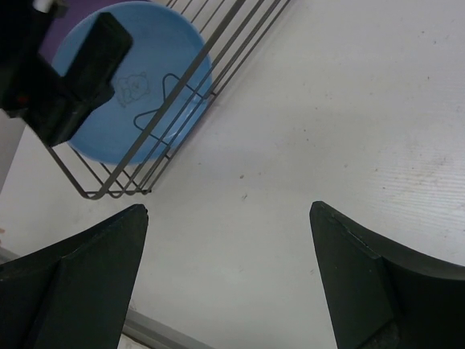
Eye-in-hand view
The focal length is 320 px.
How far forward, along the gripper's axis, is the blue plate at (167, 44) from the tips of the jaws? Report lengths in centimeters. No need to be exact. 27
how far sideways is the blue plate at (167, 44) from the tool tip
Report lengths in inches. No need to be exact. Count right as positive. -3
